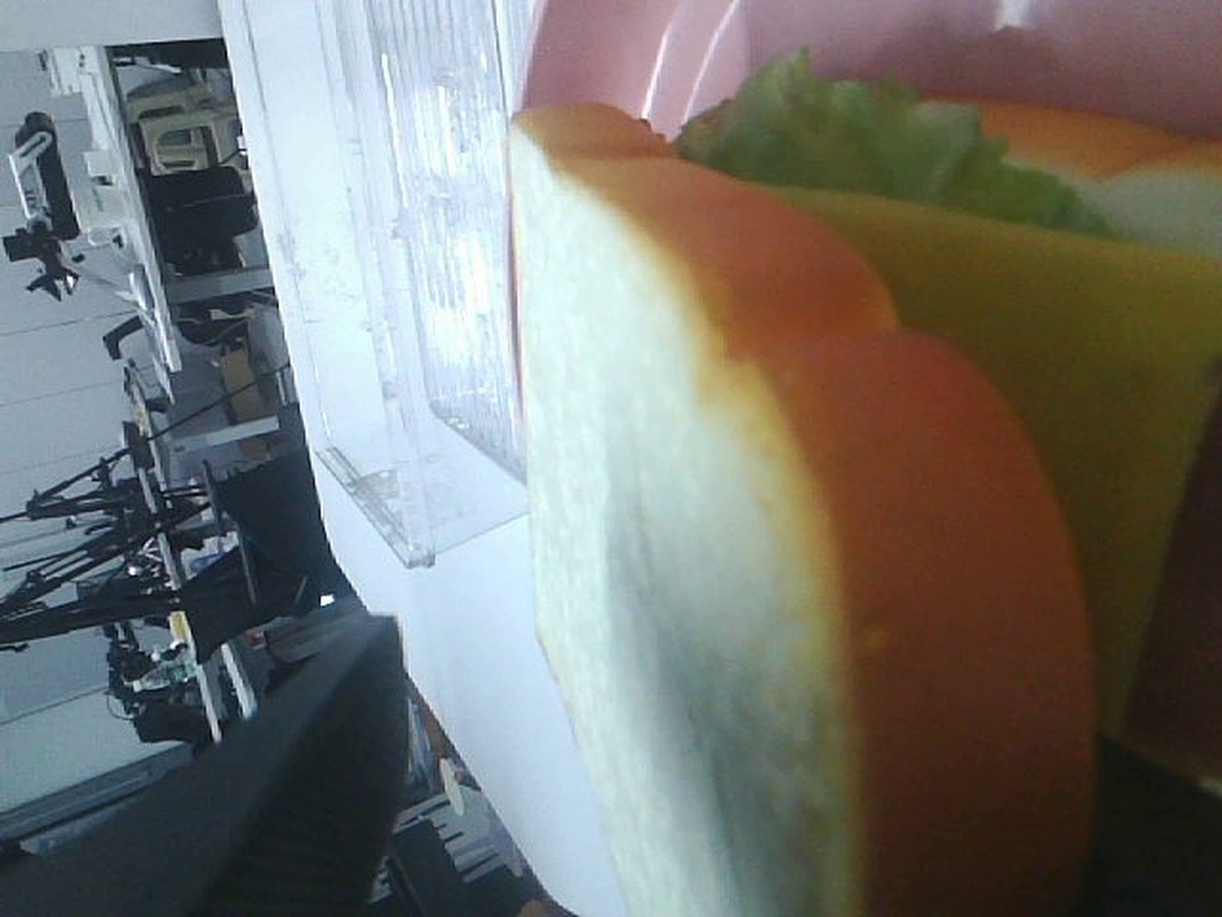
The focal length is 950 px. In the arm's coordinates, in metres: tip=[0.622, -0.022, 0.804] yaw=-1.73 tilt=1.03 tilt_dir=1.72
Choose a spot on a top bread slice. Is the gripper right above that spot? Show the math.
Top bread slice: pixel (764, 575)
Going straight down, the gripper lands at: (615, 669)
Offset right in the picture ≈ 0.031 m
Offset up in the picture ≈ 0.047 m
Picture right, in the arm's axes = (cos(yaw), sin(yaw)) = (cos(-1.73), sin(-1.73)) = (-0.159, -0.987)
Picture up, in the arm's axes = (-sin(yaw), cos(yaw)) = (0.987, -0.159)
Move = offset right · picture right + offset up · picture up = 0.031 · (-0.159, -0.987) + 0.047 · (0.987, -0.159) = (0.041, -0.038) m
Goal = tip + move = (0.622, -0.022) + (0.041, -0.038) = (0.663, -0.060) m
Length of the move = √(0.041² + (-0.038)²) = 0.056 m
Lined up (within 0.02 m)? 0.056 ≥ 0.02, so no
